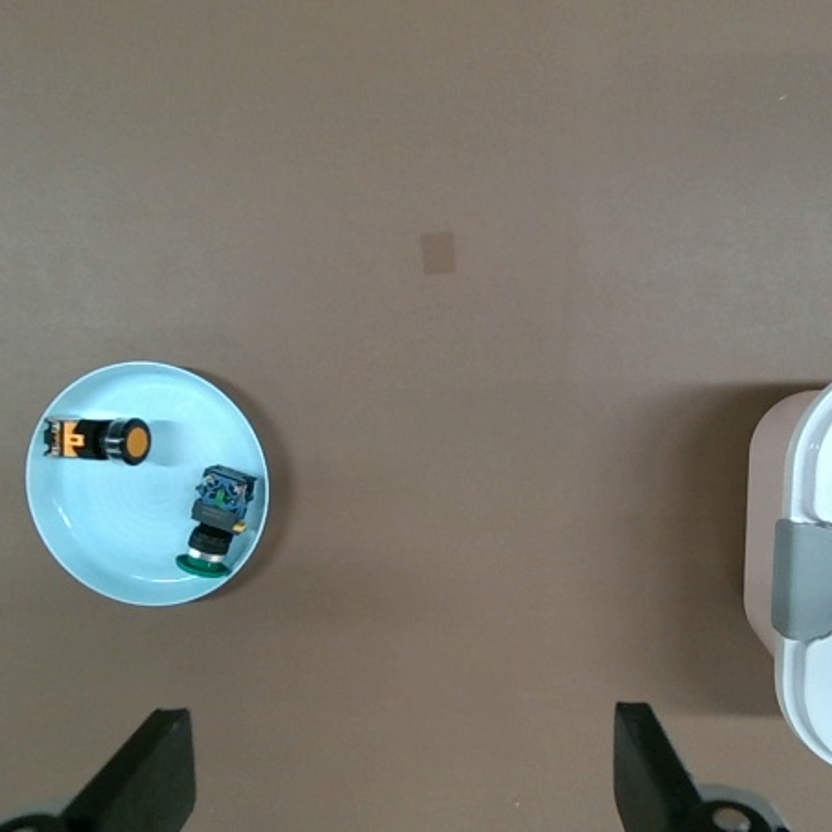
distance from camera to the light blue plate at pixel (x=113, y=523)? Answer in a sentence.
The camera is 556 mm from the light blue plate at pixel (x=113, y=523).
How wide does the light blue plate at pixel (x=113, y=523) measure? Answer in a sentence.
It's about 186 mm across.
